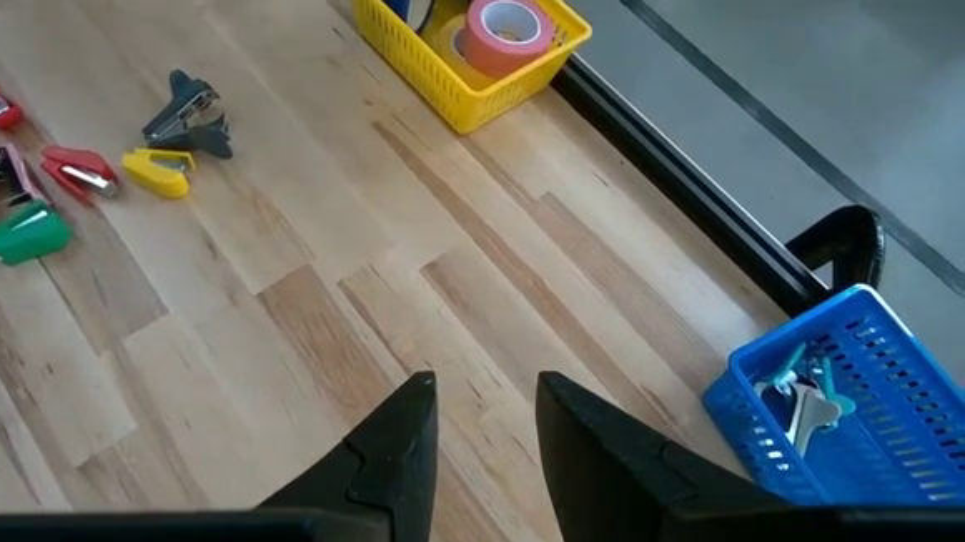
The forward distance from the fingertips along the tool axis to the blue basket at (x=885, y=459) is 17.5cm.
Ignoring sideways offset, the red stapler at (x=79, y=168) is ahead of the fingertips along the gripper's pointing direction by 23.5cm.
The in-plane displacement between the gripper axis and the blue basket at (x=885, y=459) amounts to 26.0cm to the right and 15.0cm down.
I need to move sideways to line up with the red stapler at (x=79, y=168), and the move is 23.3cm to the left.
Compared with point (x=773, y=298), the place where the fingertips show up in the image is lower.
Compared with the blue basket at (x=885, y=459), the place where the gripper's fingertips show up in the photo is higher.
